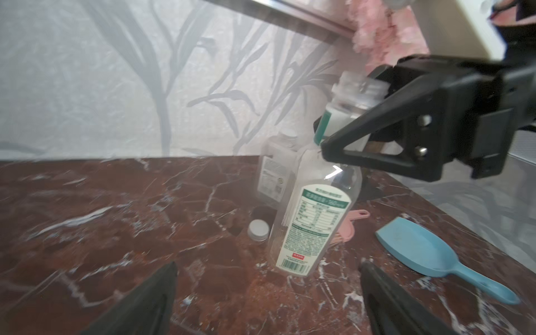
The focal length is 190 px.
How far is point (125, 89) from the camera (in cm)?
43.3
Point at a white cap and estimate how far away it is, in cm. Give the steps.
Pixel: (259, 228)
Edges: (256, 240), (261, 219)
Size in the image = √((261 − 256)² + (240 − 219)²) = 22 px
True size ≈ 3.9 cm
Depth = focal length × true size / size in the image = 190 × 3.9 / 22 = 33.7 cm
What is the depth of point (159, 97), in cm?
47.0
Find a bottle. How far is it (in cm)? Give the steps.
Pixel: (317, 203)
Edges: (292, 274), (363, 75)
Size in the image = √((363 − 292)² + (274 − 75)²) = 211 px
True size ≈ 20.0 cm
Depth = focal length × true size / size in the image = 190 × 20.0 / 211 = 18.0 cm
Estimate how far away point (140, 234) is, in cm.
30.9
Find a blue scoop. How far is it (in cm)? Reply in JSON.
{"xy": [412, 243], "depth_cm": 42.3}
